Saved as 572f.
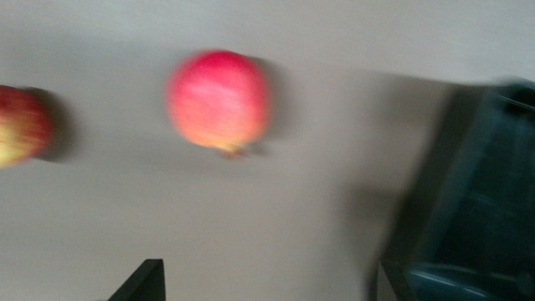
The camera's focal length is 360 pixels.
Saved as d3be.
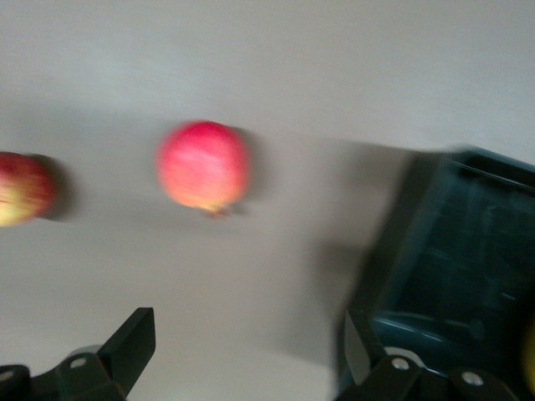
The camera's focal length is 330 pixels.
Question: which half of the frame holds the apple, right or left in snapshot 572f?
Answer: left

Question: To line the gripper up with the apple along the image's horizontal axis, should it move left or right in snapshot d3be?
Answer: left

